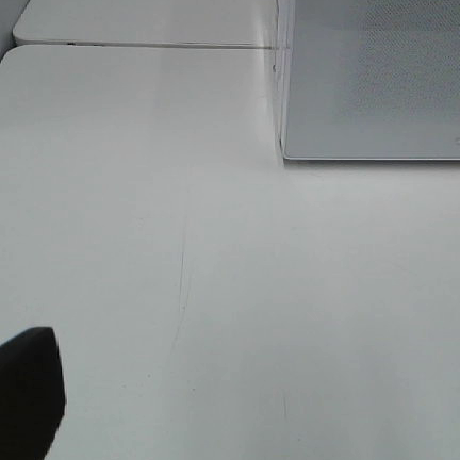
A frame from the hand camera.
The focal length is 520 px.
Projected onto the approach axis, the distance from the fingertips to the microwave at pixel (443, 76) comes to 14.8 in.
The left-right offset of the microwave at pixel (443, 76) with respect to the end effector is 6.2 in right.
